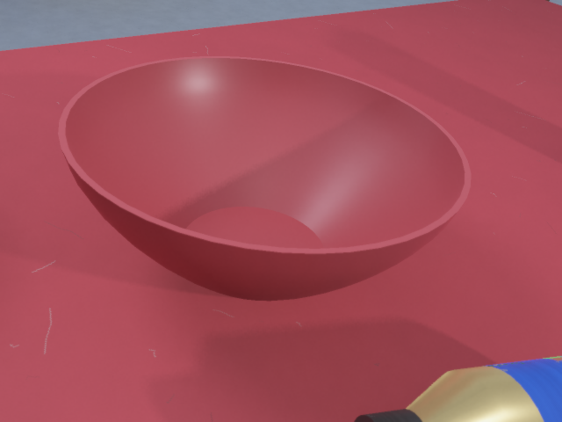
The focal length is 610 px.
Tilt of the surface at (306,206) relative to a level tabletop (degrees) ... 42°
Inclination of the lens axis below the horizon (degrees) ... 33°
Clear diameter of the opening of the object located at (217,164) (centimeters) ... 15 cm
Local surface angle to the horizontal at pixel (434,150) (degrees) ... 69°
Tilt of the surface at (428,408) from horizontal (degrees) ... 39°
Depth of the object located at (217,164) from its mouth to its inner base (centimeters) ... 6 cm
